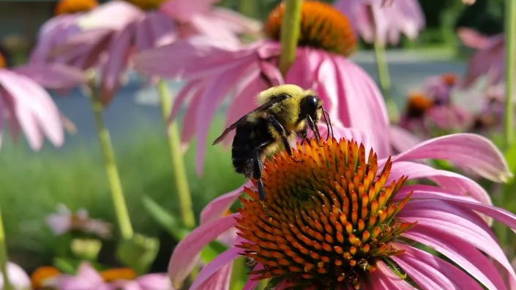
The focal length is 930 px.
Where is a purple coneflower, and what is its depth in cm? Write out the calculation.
Pixel: (265, 72)
Opposite edges: (135, 68), (366, 75)
Span in the image = √((366 − 135)² + (75 − 68)²) = 231 px
Physical span ≈ 5.2 cm
Depth = focal length × physical span / span in the image = 930 × 5.2 / 231 = 20.9 cm
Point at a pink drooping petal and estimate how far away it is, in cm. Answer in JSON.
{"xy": [505, 219], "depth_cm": 15.5}
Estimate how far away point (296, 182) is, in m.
0.168
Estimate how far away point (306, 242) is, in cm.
16.0
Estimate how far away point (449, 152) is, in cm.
16.9
